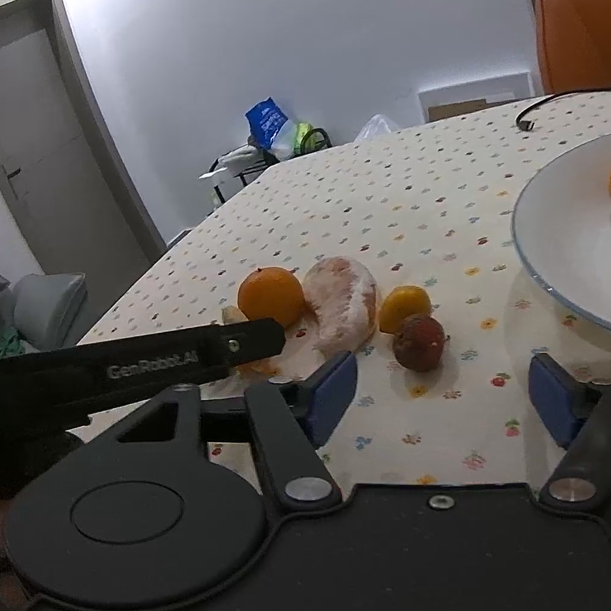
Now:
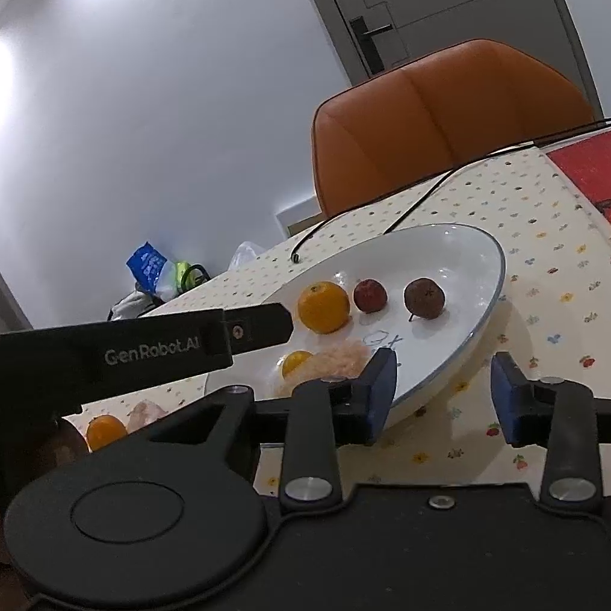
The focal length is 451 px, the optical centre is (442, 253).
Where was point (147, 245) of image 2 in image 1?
[269, 101]
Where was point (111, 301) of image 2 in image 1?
[220, 151]
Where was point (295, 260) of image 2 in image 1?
[524, 127]
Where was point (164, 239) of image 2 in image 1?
[287, 98]
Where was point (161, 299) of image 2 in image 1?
[275, 157]
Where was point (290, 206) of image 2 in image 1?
[437, 87]
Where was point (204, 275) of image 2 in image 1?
[326, 140]
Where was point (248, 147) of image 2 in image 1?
[402, 20]
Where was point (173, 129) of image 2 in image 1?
out of view
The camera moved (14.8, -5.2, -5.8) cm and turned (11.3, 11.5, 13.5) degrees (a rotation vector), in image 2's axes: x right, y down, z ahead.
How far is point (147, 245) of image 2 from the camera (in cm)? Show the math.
Same point in image 1: (269, 101)
Lens distortion: too large to triangulate
Depth ~ 179.5 cm
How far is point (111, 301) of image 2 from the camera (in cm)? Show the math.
Same point in image 1: (220, 151)
Lens distortion: too large to triangulate
Depth ~ 196.3 cm
